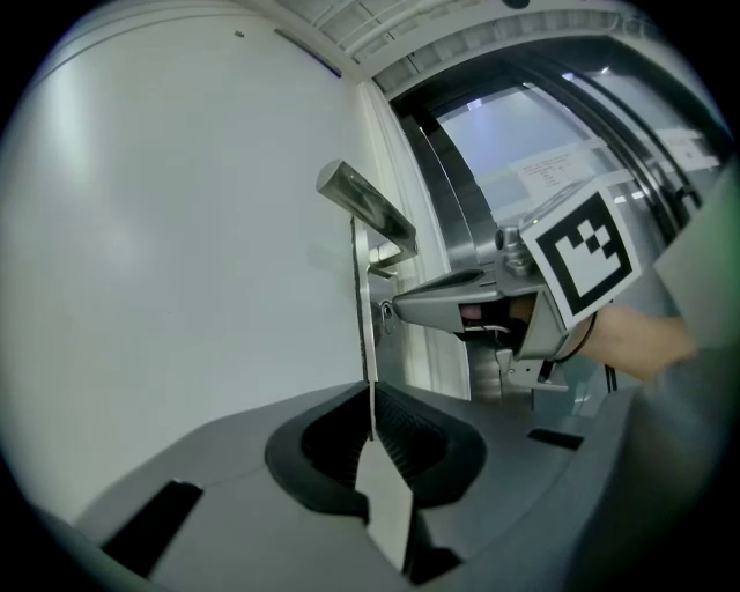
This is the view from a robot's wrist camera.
The point at x=413, y=193 — depth? No need to be exact. Answer: 0.32 m
The key at x=382, y=311 — depth? No need to be exact. Answer: 0.19 m
The point at x=429, y=223 — depth? No need to be exact. Answer: 0.32 m
The point at x=390, y=278 — depth? No need to be exact. Answer: 0.22 m
The point at x=341, y=384 — depth? No need to be exact. Answer: 0.14 m
The point at x=468, y=214 — depth? No need to be exact. Answer: 0.61 m
When you look at this photo, can you tell me which of the two, the point at x=237, y=359 or the point at x=383, y=298, is positioned farther away from the camera that took it? Answer: the point at x=383, y=298
Determine the distance from the key at x=382, y=311 to the point at x=429, y=223. No need to be exact. Answer: 0.23 m
